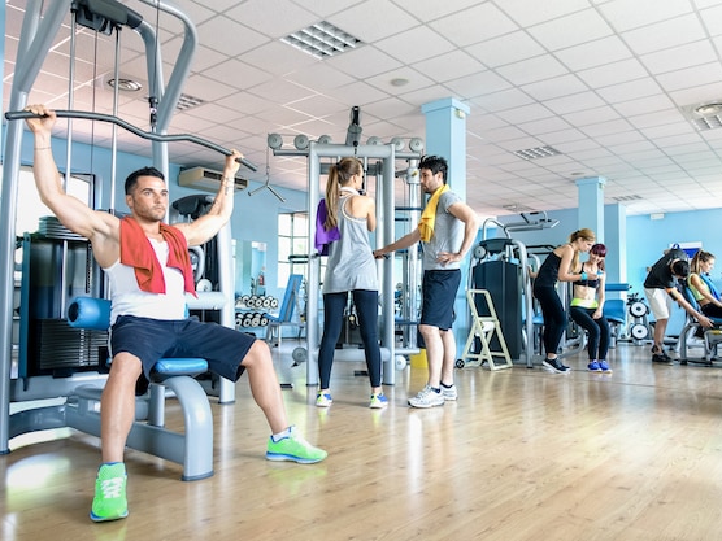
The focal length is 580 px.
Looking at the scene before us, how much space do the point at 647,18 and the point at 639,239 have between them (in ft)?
33.5

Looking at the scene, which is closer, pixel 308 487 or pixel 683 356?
pixel 308 487

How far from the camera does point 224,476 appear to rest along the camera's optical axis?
6.12 feet

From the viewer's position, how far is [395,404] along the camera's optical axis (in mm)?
3293

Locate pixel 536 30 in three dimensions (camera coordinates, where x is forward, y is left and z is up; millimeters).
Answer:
(4430, -1352, 1846)

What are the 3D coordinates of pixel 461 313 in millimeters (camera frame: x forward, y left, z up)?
(6172, -1076, -458)

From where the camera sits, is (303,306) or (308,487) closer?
(308,487)

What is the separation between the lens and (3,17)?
2.61 metres

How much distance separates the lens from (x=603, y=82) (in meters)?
5.46

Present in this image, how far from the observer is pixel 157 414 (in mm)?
2320

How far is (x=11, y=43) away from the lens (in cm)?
480

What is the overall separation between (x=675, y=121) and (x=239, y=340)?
6479 millimetres

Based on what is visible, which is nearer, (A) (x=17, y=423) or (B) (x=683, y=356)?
(A) (x=17, y=423)

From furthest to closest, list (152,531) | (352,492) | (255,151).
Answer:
(255,151)
(352,492)
(152,531)

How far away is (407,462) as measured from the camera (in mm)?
2057

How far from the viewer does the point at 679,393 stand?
379 cm

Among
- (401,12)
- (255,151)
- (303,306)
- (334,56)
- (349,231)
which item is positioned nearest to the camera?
(349,231)

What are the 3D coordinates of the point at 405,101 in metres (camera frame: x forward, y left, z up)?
(6.02, -0.47, 1.76)

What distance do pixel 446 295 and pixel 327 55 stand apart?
108 inches

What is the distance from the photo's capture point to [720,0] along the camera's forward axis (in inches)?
156

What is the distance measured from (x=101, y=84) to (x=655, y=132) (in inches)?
248

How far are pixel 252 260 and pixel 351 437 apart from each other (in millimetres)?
8103

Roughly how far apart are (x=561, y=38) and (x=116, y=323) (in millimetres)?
4130
